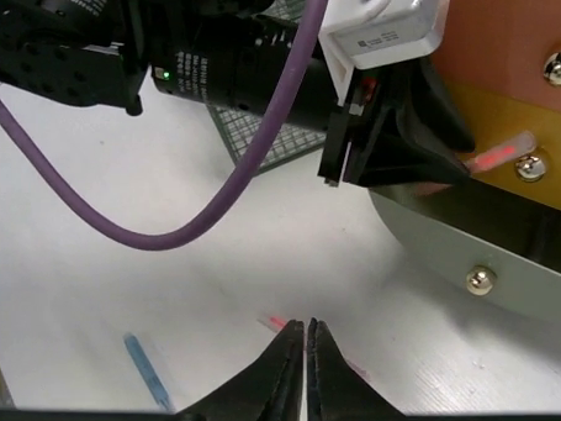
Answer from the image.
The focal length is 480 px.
Input: Compute the distance along the gripper's forward axis from the finger tips to the blue pen.
[1] 30.0 cm
[2] 13.9 cm
Output: 2
Input: Could you work out how far sideways the hand needs to shift to line up with the blue pen?
[1] left 16.6 cm
[2] right 16.6 cm
Output: 1
